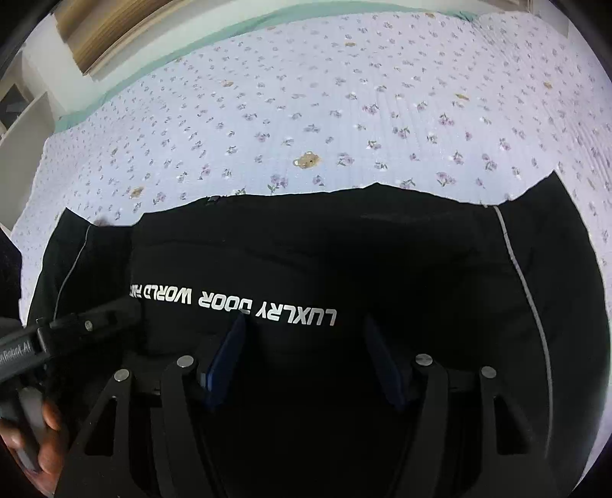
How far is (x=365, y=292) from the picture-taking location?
113 millimetres

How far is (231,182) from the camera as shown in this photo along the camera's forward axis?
0.651 ft

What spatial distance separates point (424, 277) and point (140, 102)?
59.0 centimetres

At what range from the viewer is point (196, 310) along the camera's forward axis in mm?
113

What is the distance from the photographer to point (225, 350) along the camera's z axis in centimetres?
8.2

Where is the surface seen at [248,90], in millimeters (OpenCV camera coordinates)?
(-79, -228, 257)

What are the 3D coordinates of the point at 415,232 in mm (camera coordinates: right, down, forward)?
(60, -14, 118)

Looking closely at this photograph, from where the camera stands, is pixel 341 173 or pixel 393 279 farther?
pixel 341 173

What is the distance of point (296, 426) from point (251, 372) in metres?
0.034

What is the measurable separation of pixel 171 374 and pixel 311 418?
68 mm

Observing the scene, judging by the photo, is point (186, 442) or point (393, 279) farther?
point (393, 279)

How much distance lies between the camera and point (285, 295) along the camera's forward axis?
11.1cm

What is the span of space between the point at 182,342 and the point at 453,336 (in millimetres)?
145

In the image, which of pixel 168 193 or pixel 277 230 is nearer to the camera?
pixel 277 230

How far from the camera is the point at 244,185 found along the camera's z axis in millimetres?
194

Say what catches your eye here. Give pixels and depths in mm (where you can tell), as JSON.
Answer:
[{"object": "white shelf", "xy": [23, 126]}, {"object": "large black garment", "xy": [383, 261], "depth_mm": 116}, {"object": "light purple floral bedspread", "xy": [344, 115]}]

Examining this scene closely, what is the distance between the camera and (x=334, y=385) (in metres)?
0.101

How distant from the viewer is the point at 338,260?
117mm
